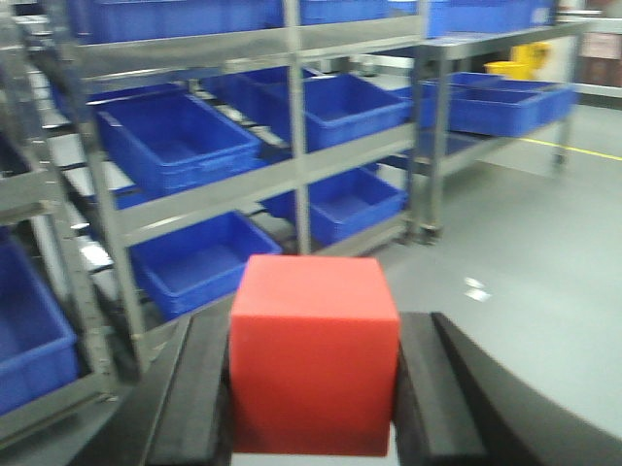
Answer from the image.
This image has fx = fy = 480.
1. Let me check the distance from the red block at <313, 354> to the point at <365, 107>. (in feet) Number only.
7.0
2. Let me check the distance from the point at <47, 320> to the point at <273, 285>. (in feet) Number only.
5.1
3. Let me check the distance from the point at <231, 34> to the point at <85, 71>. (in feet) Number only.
1.3
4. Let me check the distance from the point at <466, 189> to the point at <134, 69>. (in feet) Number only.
6.8
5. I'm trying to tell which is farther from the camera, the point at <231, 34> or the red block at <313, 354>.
point at <231, 34>
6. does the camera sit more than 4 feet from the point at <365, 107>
Yes.
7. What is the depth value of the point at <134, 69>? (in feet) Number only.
3.8
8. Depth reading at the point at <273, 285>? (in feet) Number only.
0.3
